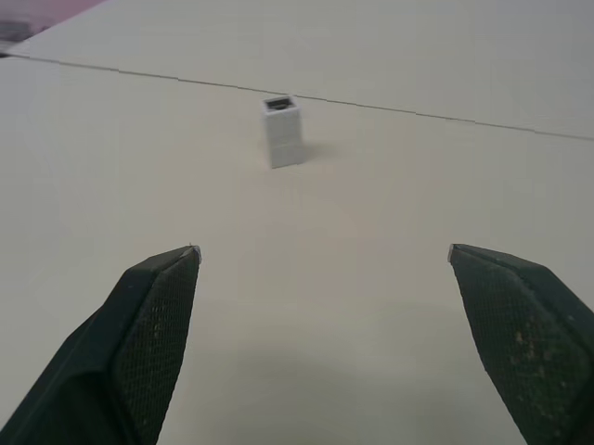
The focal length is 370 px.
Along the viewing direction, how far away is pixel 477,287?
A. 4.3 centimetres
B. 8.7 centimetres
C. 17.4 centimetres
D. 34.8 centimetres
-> B
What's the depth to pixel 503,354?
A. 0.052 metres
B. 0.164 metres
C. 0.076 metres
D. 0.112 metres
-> C
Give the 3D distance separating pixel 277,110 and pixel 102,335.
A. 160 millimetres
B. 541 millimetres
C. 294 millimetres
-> A
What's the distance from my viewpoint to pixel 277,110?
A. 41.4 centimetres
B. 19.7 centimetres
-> B
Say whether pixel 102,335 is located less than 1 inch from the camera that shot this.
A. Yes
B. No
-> B
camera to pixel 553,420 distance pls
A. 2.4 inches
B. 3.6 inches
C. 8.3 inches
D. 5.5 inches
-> A
